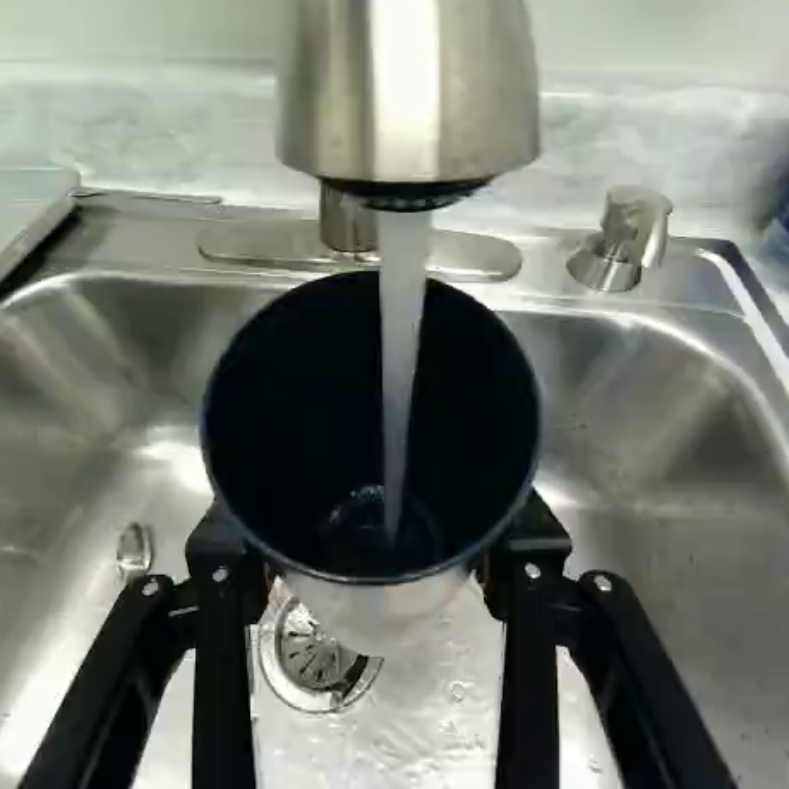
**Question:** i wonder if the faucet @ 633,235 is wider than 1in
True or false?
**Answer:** true

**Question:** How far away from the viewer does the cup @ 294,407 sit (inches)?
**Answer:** 5.5

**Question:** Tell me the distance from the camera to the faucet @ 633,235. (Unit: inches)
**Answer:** 10.8

